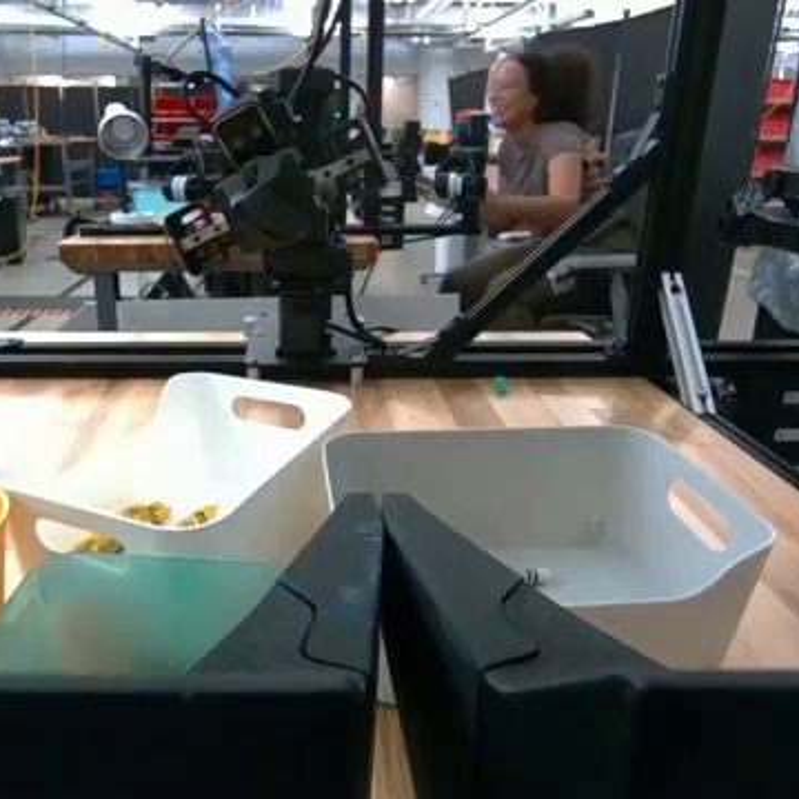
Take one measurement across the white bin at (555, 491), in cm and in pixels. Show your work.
Real size ≈ 17.9 cm
Edge pixels: (424, 433), (748, 594)
Size in pixels = sqrt((748 - 424)^2 + (594 - 433)^2) = 362 px
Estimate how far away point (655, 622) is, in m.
0.311
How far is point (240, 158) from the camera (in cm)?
58.9
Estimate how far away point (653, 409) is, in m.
0.683
